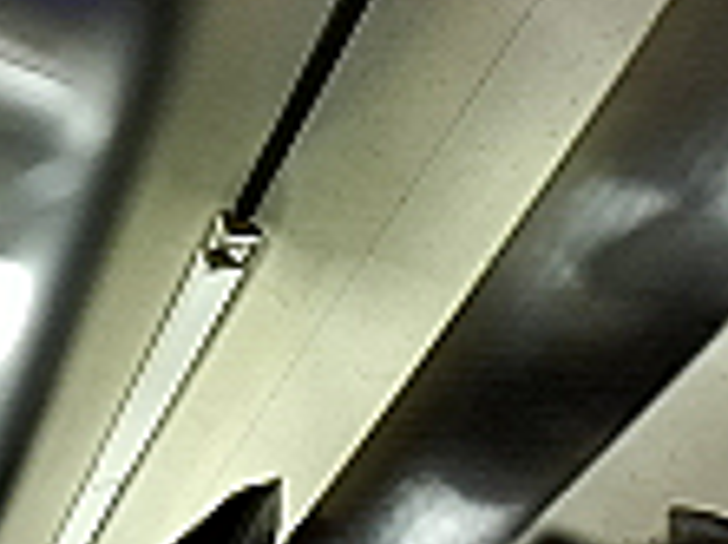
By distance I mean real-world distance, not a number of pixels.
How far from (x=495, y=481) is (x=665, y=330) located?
0.158ft

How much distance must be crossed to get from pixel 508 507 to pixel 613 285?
5.5cm

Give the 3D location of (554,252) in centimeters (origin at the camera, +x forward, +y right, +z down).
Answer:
(11.6, 3.8, -0.4)

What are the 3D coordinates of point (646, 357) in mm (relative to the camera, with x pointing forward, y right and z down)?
(113, 55, 17)

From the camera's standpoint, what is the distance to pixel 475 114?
0.721m

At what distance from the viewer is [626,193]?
10.9cm

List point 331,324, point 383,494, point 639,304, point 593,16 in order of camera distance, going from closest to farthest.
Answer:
point 639,304 < point 383,494 < point 593,16 < point 331,324

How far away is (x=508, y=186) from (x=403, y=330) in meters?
0.249

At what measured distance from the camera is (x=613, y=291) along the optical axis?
11.3 cm

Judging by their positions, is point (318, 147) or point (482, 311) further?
point (318, 147)

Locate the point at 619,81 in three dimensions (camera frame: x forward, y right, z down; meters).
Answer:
(0.115, 0.051, -0.038)

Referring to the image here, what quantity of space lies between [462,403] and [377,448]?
24mm

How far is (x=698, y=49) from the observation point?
10.4 cm

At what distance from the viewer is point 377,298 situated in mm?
848

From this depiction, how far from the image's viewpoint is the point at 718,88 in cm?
10.2

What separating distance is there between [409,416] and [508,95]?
0.636 m

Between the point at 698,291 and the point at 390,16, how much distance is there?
2.333 ft

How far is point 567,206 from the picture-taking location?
0.115 m

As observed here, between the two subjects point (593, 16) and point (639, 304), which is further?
point (593, 16)

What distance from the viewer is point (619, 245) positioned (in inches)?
4.34

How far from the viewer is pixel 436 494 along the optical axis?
132mm

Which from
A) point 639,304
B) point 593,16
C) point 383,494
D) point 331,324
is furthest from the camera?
point 331,324

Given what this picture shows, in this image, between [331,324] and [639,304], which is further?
[331,324]
